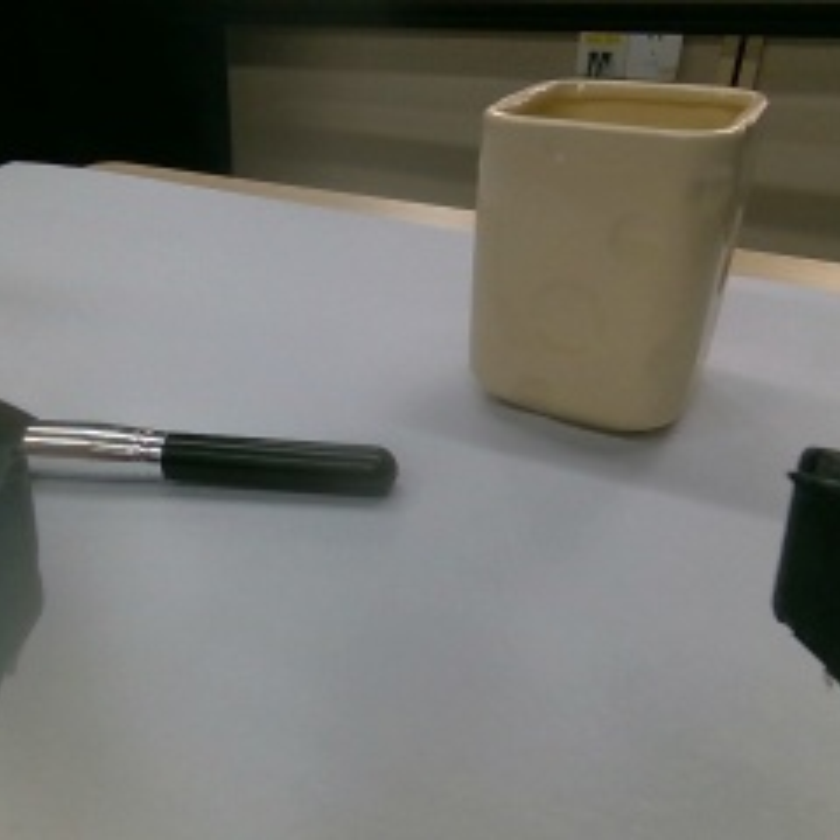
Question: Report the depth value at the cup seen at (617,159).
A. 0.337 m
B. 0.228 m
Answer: B

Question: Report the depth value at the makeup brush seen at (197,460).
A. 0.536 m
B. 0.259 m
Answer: B

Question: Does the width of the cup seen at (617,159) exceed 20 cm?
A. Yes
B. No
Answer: B

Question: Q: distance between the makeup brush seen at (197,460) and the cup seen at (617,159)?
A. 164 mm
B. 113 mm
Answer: A

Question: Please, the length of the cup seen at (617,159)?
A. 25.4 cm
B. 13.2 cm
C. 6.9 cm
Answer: B

